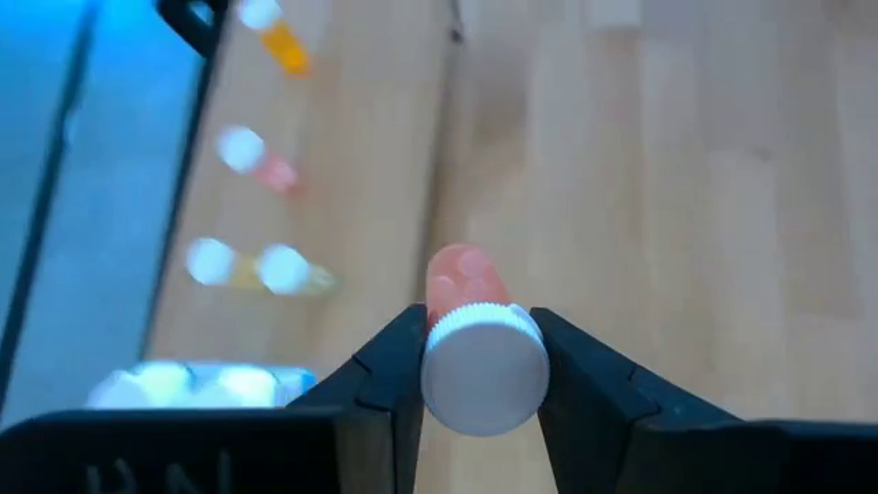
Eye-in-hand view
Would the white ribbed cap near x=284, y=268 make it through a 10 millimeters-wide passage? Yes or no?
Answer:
no
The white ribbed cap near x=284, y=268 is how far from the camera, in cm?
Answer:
Somewhere near 28.9 centimeters.
